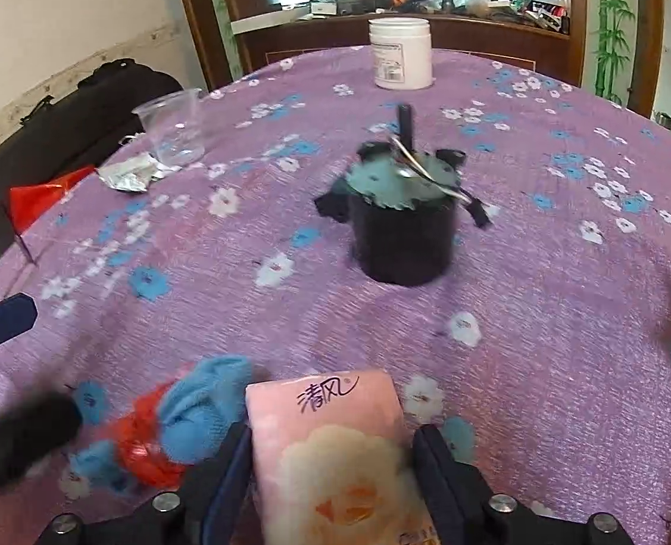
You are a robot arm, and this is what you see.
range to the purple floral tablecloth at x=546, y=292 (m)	0.178
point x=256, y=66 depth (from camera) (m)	1.345
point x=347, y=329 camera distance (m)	0.176
